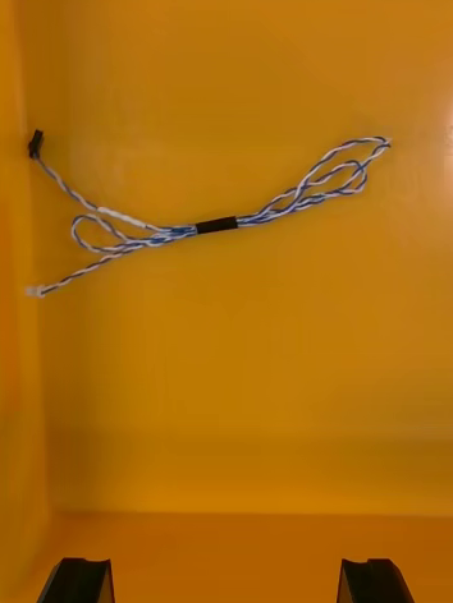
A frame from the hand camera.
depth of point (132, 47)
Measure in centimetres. approx. 22.9 cm
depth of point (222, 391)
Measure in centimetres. approx. 26.1 cm
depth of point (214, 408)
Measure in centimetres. approx. 26.3 cm
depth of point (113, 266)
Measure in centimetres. approx. 24.8 cm
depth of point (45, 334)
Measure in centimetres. approx. 25.4 cm
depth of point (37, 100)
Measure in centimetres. approx. 23.2 cm
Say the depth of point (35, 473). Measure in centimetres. approx. 25.5 cm
